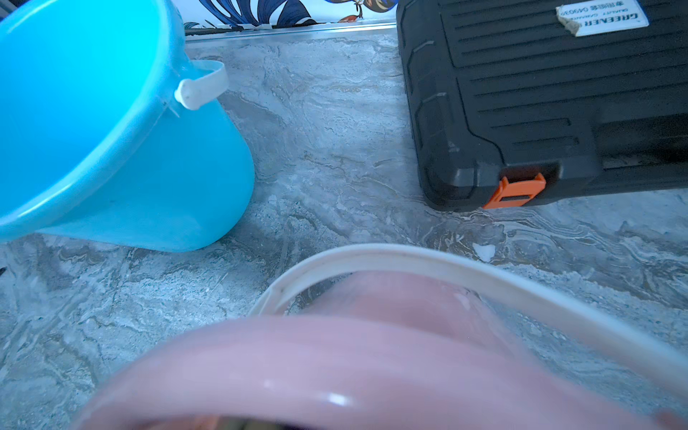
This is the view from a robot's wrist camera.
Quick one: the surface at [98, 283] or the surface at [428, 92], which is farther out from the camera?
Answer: the surface at [98, 283]
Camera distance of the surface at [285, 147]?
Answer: around 34.2 cm
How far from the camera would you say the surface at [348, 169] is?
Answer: around 31.1 cm
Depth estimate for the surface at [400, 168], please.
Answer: around 29.7 cm
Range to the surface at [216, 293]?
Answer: around 29.0 cm
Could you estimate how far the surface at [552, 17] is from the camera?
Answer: around 23.5 cm
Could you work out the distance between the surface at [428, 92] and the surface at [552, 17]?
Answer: around 13.6 cm
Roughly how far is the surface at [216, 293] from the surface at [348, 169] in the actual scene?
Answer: around 21.6 cm
